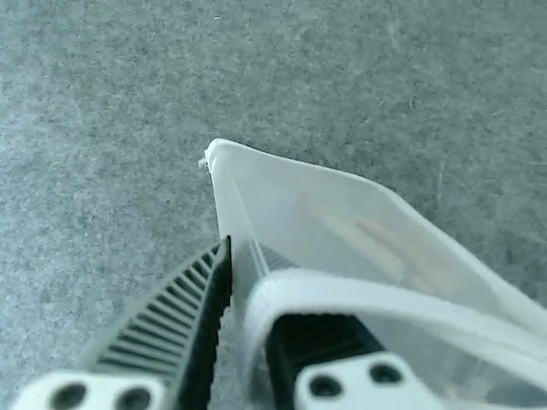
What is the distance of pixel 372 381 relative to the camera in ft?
0.241

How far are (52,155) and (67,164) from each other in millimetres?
13

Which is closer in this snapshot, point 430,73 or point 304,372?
point 304,372

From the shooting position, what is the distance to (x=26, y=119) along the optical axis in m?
0.277

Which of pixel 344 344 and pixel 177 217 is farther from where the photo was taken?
pixel 177 217

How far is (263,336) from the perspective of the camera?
0.097 meters

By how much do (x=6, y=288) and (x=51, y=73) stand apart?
15.6 centimetres

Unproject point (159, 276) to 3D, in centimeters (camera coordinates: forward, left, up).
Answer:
(26.1, 7.7, -4.6)

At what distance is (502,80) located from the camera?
1.002 ft

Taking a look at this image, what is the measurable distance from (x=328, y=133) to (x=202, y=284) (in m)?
0.203

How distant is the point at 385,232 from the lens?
24.4 cm

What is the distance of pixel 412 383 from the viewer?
71 millimetres

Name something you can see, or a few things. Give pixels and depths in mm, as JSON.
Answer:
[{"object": "pouch wall", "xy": [376, 235], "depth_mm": 239}]

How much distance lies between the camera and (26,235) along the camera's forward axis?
0.856ft

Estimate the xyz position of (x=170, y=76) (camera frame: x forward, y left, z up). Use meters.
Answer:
(0.290, 0.077, 0.099)

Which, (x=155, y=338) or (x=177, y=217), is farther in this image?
(x=177, y=217)

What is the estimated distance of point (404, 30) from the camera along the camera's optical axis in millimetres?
310

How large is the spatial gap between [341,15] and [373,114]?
3.43 inches
